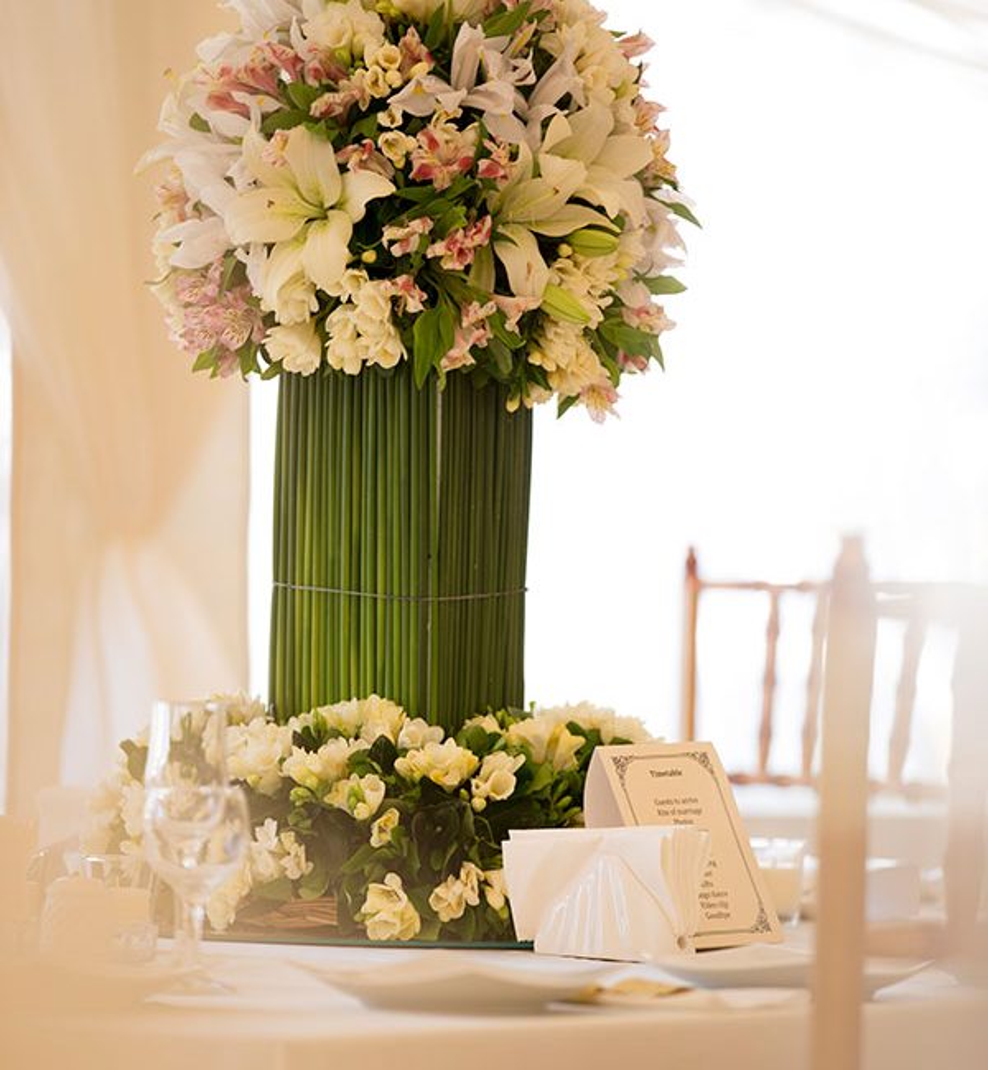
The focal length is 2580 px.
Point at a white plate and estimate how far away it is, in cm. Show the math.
Pixel: (463, 980)
Edge pixels: (295, 963), (618, 967)
Size in the image = sqrt((618 - 295)^2 + (967 - 963)^2) = 323 px
Actual size ≈ 21.3 cm
Depth = focal length * actual size / size in the image = 2580 * 21.3 / 323 = 170.1 cm
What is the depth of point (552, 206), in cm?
195.6
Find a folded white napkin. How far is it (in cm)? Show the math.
Pixel: (606, 889)
Edge pixels: (507, 888), (699, 891)
Size in the image = sqrt((699 - 507)^2 + (891 - 888)^2) = 192 px
Actual size ≈ 13.8 cm
Depth = focal length * actual size / size in the image = 2580 * 13.8 / 192 = 185.4 cm
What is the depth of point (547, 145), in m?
1.953
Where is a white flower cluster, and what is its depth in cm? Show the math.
Pixel: (371, 799)
Edge pixels: (89, 833), (643, 739)
Size in the image = sqrt((643 - 89)^2 + (833 - 739)^2) = 562 px
Actual size ≈ 42.3 cm
Depth = focal length * actual size / size in the image = 2580 * 42.3 / 562 = 194.2 cm
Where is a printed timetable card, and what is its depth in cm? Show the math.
Pixel: (700, 807)
Edge pixels: (623, 746), (776, 940)
Size in the image = sqrt((776 - 623)^2 + (940 - 746)^2) = 247 px
Actual size ≈ 19.0 cm
Depth = focal length * actual size / size in the image = 2580 * 19.0 / 247 = 198.5 cm
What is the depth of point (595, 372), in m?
2.028
